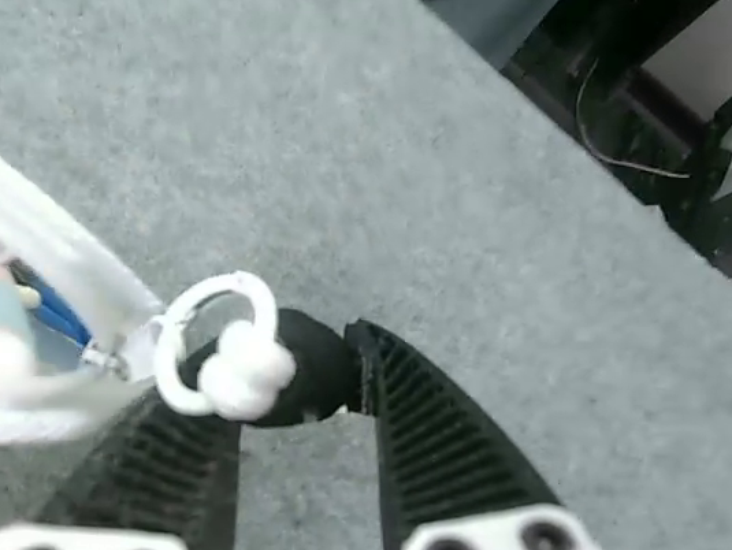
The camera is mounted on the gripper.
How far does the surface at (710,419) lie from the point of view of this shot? About 35.8 centimetres
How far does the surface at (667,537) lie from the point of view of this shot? About 32.1 centimetres
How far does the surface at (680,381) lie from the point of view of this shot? About 36.2 centimetres
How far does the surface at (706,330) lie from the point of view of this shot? About 38.3 centimetres
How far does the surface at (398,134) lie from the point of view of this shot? About 36.1 centimetres
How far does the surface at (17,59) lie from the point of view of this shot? About 30.2 centimetres
